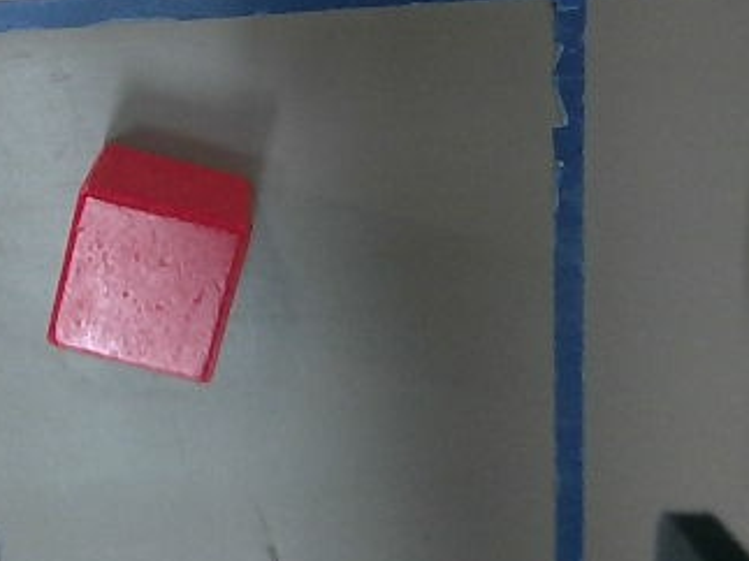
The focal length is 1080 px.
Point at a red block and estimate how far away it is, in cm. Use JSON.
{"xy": [161, 232], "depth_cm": 29.5}
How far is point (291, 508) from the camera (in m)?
0.371
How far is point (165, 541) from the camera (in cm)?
37.5
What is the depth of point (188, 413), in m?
0.363
